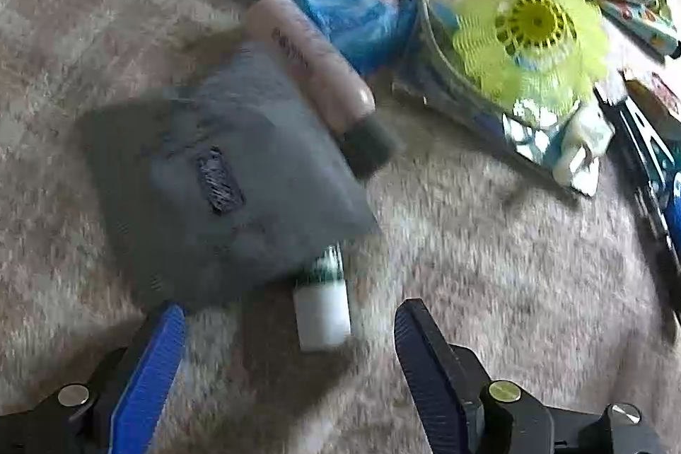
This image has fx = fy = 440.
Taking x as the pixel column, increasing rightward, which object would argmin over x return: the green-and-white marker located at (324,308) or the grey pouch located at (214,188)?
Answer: the grey pouch
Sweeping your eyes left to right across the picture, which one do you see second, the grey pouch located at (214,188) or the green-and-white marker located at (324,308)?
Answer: the green-and-white marker
